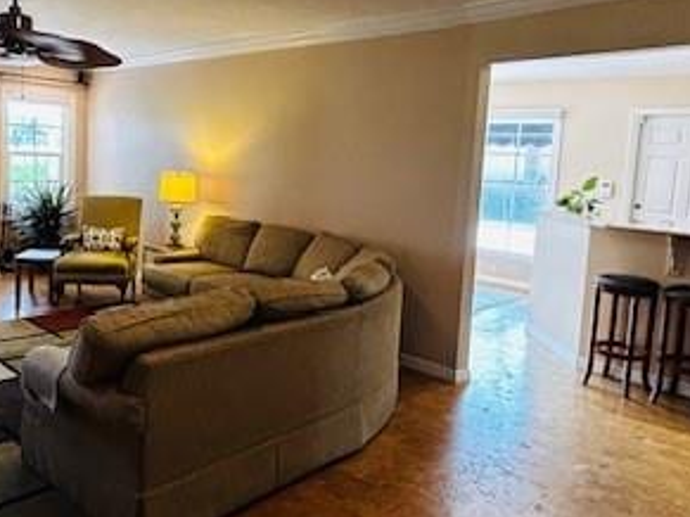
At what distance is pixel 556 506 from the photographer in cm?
305

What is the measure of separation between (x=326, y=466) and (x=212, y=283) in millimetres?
2135

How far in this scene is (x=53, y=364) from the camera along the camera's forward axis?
2.67m

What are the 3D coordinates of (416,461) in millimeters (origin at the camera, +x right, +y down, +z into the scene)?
(335, 1005, 3362)

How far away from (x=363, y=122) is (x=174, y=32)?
1.95 metres

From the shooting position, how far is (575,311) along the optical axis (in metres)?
5.33

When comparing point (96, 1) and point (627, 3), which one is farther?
point (96, 1)

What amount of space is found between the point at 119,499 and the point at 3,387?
71.6 inches

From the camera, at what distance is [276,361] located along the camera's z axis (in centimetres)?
274

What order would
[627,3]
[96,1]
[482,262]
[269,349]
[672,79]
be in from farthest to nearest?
1. [482,262]
2. [672,79]
3. [96,1]
4. [627,3]
5. [269,349]

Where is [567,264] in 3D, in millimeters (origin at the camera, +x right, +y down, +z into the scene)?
(1792, 21, 5491)

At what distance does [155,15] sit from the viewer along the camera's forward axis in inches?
187

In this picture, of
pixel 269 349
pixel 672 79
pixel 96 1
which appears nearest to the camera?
pixel 269 349

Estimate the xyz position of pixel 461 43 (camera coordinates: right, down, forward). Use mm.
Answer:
(754, -1454, 4309)

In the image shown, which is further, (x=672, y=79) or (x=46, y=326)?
(x=672, y=79)

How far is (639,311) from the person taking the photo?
4802mm

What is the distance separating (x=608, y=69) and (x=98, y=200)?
17.6ft

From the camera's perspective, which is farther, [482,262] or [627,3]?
[482,262]

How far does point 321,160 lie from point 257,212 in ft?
3.06

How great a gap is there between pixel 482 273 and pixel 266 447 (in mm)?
6090

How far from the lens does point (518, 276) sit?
26.8ft

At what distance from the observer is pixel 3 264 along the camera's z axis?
22.8 feet

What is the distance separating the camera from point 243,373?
2.61 m
